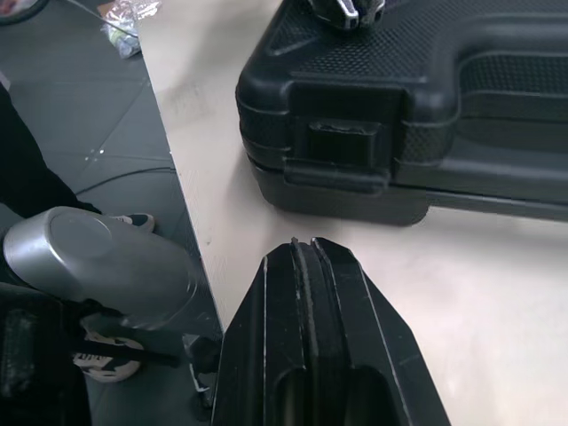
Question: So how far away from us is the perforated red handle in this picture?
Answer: I can't answer that: there isn't a perforated red handle in the photo.

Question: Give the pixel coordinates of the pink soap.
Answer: No pink soap in view, so I can't say.

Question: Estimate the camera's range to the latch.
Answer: Roughly 4.6 inches.

